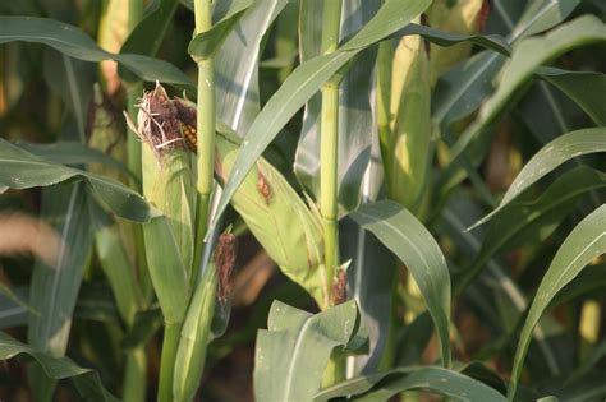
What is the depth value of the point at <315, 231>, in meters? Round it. 2.01 meters
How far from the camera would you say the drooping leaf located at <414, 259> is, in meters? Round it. 2.00 meters
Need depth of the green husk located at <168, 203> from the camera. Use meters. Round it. 1.97 meters
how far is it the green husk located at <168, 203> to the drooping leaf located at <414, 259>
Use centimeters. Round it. 28 centimeters
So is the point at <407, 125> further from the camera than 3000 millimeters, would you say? no
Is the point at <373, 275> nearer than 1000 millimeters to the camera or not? no
